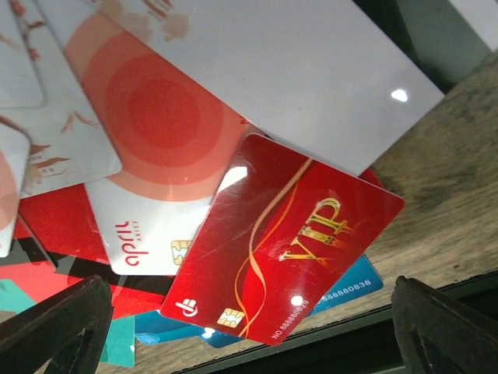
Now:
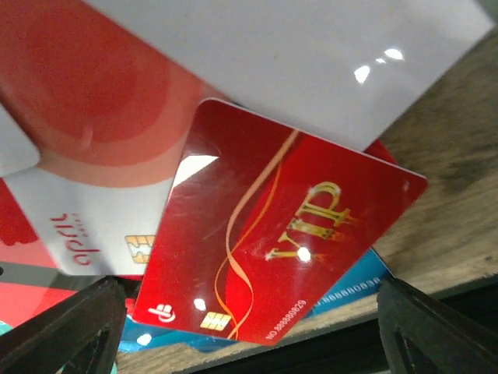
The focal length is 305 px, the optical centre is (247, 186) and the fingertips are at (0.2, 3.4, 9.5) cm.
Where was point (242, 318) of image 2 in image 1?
[254, 316]
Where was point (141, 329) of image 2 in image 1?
[164, 323]
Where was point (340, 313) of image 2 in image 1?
[336, 313]
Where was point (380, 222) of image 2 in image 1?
[369, 232]
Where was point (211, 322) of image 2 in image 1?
[226, 319]
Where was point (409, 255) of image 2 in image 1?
[394, 261]
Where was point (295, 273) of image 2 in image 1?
[301, 273]
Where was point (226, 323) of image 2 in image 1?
[240, 320]
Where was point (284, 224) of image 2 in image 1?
[296, 230]
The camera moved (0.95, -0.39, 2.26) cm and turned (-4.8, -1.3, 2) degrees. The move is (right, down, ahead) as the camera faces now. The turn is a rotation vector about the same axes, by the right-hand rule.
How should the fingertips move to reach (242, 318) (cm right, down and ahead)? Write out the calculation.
Same point in image 1: (254, 316)
Lens distortion: small
With the camera's turn undone = (254, 316) rotated by (4.8, 1.3, -2) degrees = (265, 286)
Shift in y = 286 − 318 = -32 px
Pixels from centre = 286 − 186 = 100 px
Depth = (focal length × move down − pixels from centre × move ahead) / shift = (305 × (-0.39) − 100 × 2.26) / (-32) = (-118.95 − 226) / (-32) = -344.95 / (-32) = 10.8 cm
Right of the camera = (x − centre x) × depth / focal length = (242 − 247) × 10.8 / 305 = -0.2 cm
Down from the camera = (y − centre y) × depth / focal length = (318 − 186) × 10.8 / 305 = 4.7 cm
Offset = (right, down, depth) − fingertips = (-0.2, 4.7, 10.8) − (0.2, 3.4, 9.5) = (-0.4, 1.3, 1.3) cm
Would closing now pinch that exact spot? maybe
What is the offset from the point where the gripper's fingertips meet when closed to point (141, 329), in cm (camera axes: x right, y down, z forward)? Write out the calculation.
Same point in image 1: (164, 323)
Lens distortion: small
With the camera's turn undone = (164, 323) rotated by (4.8, 1.3, -2) degrees = (178, 295)
Shift in x = 178 − 141 = 37 px
Pixels from centre = 178 − 247 = -69 px
Depth = (focal length × move right − pixels from centre × move ahead) / shift = (305 × 0.95 − (-69) × 2.26) / 37 = (289.75 − (-155.94)) / 37 = 445.69 / 37 = 12.0 cm
Right of the camera = (x − centre x) × depth / focal length = (141 − 247) × 12.0 / 305 = -4.2 cm
Down from the camera = (y − centre y) × depth / focal length = (329 − 186) × 12.0 / 305 = 5.6 cm
Offset = (right, down, depth) − fingertips = (-4.2, 5.6, 12.0) − (0.2, 3.4, 9.5) = (-4.4, 2.2, 2.5) cm
Would closing now pinch that exact spot? no
